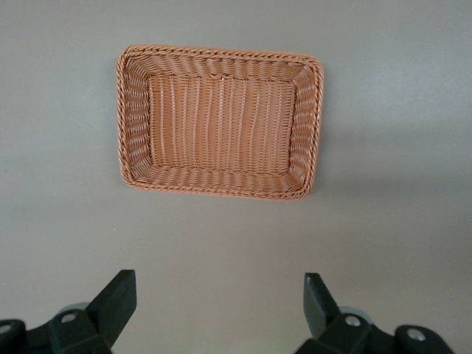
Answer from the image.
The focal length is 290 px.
Tip to tip, the brown basket measures about 0.35 metres.
The brown basket is approximately 0.24 metres in width.
